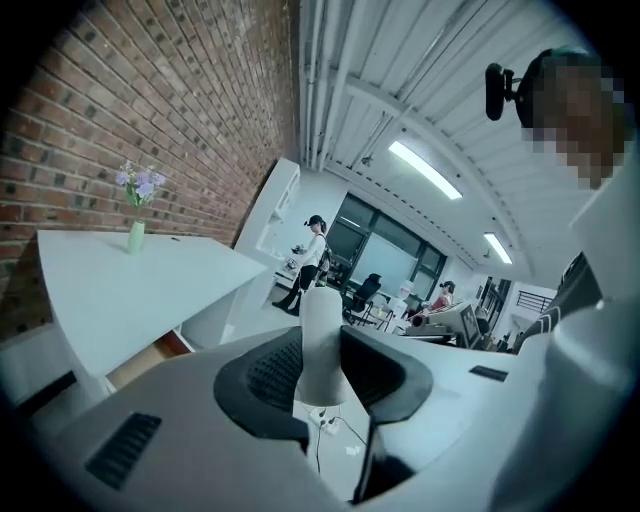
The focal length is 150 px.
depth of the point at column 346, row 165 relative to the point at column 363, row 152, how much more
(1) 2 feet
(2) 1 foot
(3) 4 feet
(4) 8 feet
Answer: 1
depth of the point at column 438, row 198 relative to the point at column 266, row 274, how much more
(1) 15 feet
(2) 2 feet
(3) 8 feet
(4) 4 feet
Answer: 2
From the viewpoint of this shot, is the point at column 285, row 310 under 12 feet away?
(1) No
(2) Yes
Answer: 2
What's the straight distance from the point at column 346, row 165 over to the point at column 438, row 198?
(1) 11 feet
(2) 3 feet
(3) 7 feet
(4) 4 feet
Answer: 3
